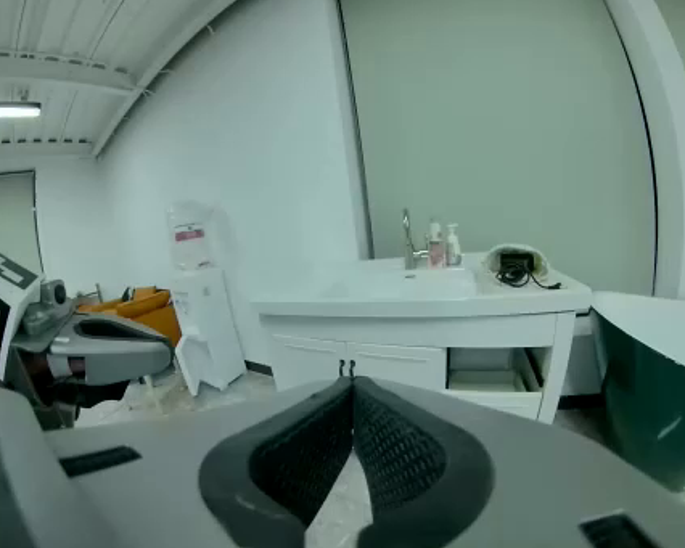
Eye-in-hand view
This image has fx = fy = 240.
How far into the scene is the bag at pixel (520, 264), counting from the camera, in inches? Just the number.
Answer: 24.6
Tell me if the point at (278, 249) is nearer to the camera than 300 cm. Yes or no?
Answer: yes
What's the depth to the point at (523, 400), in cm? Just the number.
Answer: 53.7
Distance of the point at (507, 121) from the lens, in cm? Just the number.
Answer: 83.9
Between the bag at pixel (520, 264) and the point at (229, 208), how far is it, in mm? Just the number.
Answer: 1535
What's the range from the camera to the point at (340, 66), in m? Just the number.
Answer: 0.988
